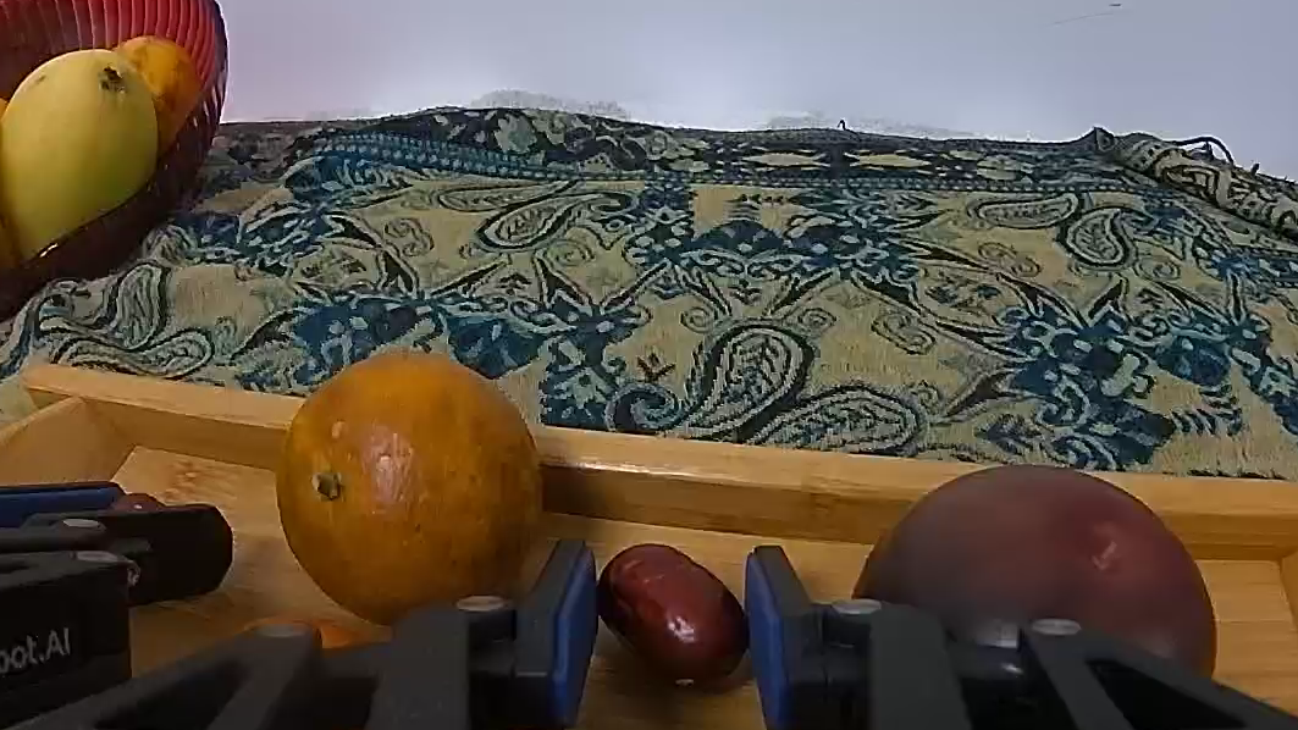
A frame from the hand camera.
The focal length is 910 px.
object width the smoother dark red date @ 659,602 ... 1.7 centimeters
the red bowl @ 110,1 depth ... 40.9 centimeters
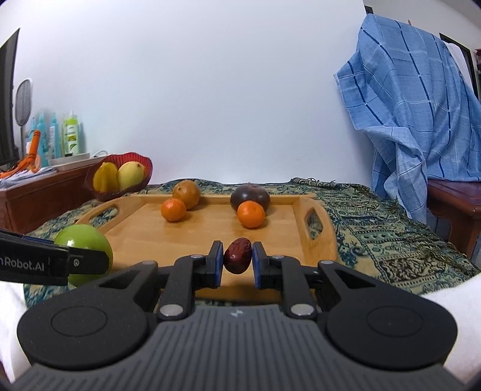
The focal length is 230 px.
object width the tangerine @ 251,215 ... 4.2 centimeters
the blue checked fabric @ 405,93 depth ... 51.1 centimeters
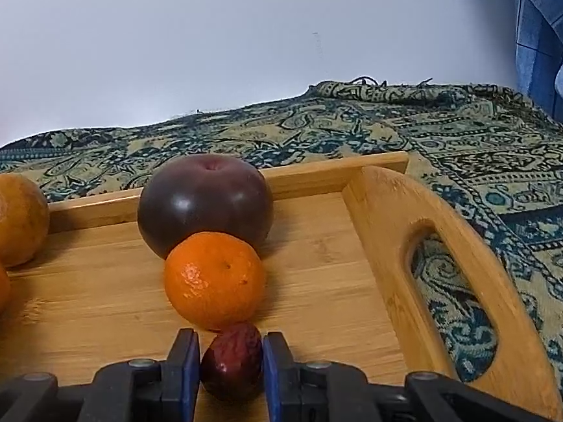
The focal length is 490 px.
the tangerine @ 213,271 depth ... 18.4 centimeters
